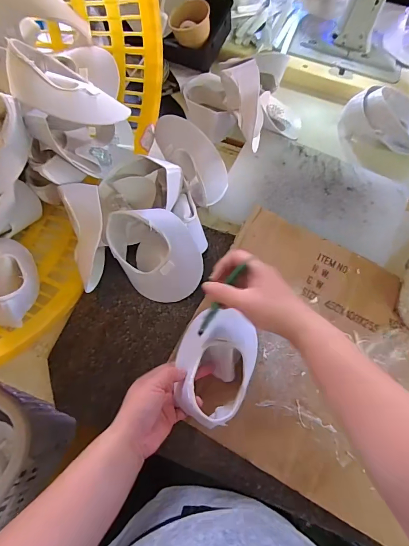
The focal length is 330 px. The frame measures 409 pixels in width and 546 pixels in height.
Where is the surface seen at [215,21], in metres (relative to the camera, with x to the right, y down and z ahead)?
(0.020, -0.466, 0.609)

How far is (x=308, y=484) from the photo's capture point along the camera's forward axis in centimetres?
42.4

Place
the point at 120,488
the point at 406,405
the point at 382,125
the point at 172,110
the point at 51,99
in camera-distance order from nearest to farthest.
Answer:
the point at 406,405 → the point at 120,488 → the point at 51,99 → the point at 382,125 → the point at 172,110

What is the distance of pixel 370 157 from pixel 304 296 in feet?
1.218

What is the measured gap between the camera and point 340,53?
2.256 feet

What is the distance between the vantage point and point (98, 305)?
1.678 ft

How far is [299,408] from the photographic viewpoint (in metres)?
0.448

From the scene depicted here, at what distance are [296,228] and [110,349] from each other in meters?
0.344

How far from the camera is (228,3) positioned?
0.604 m

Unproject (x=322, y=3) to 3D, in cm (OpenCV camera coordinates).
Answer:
(29.2, -66.5, 81.1)

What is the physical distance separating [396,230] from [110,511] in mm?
557

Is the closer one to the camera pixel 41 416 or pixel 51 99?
pixel 51 99

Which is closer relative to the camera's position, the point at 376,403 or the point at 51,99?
the point at 376,403

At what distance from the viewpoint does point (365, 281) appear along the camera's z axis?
0.505 m

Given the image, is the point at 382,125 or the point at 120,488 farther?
the point at 382,125

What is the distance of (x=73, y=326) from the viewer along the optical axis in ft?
1.637

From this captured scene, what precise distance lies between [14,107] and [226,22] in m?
0.439

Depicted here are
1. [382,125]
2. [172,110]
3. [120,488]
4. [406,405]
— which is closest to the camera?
[406,405]

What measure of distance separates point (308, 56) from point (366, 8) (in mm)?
123

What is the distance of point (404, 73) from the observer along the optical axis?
2.232 feet

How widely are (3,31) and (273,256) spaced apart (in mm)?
525

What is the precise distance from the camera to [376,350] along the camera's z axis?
468 millimetres

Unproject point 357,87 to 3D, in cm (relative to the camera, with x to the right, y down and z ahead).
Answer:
(30.6, -37.2, 65.8)
